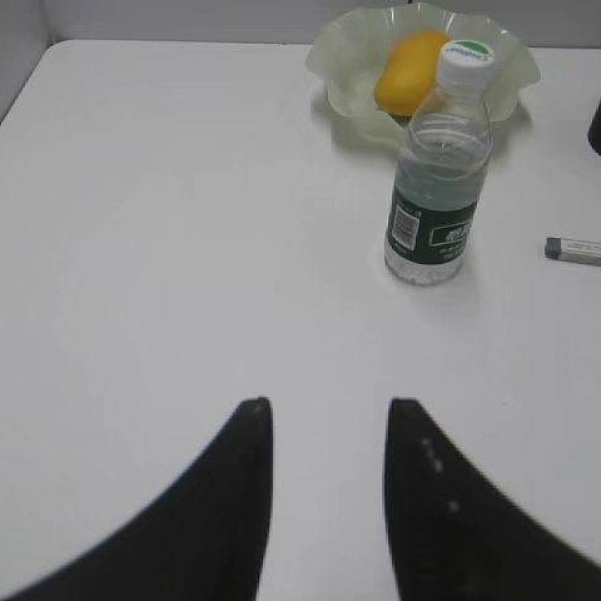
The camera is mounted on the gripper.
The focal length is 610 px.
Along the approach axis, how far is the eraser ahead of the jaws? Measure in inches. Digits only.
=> 13.7
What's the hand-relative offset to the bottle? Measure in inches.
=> right: 3.0, then up: 0.6, then forward: 11.0
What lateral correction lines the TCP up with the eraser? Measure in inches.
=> right: 7.2
